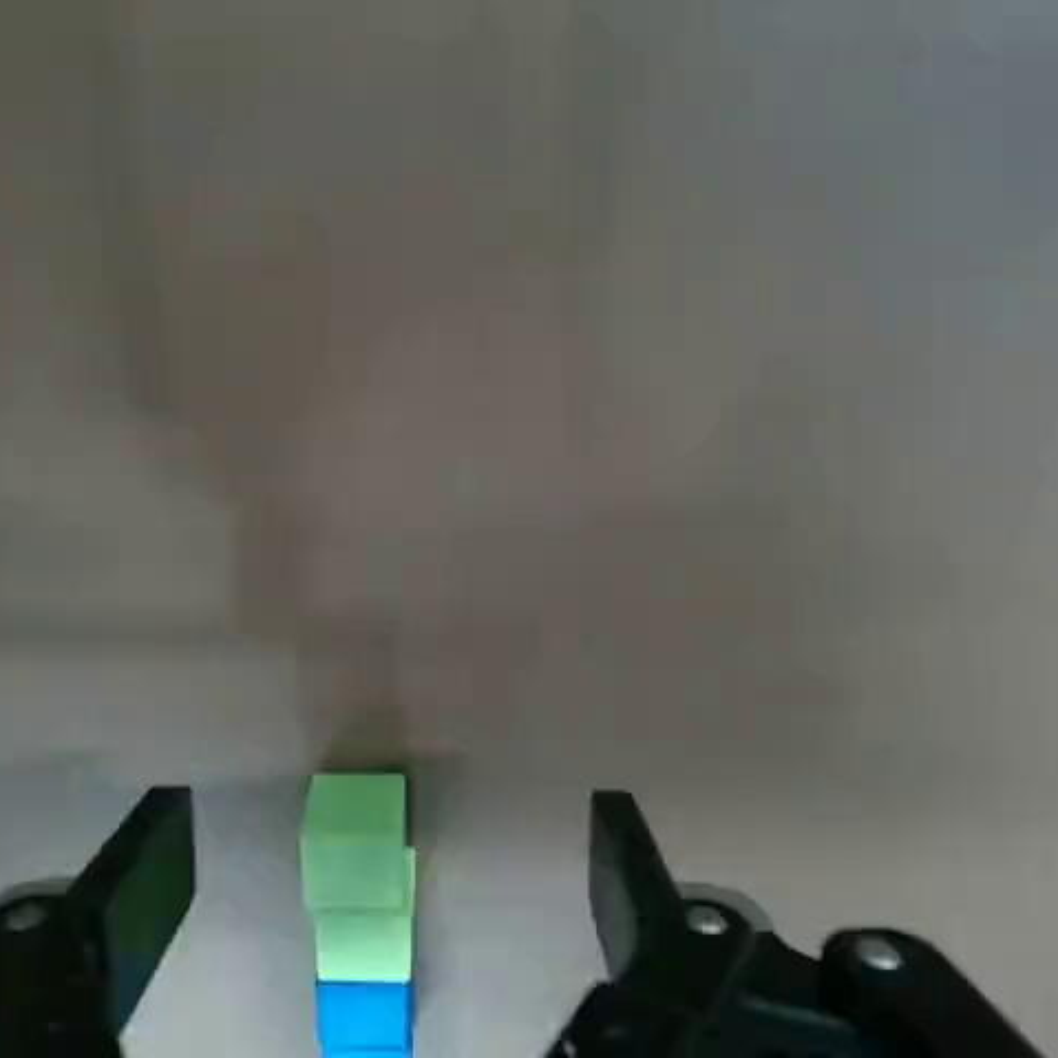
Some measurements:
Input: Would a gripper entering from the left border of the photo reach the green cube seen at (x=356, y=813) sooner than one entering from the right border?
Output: yes
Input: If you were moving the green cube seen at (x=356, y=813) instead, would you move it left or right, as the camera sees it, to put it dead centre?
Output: right
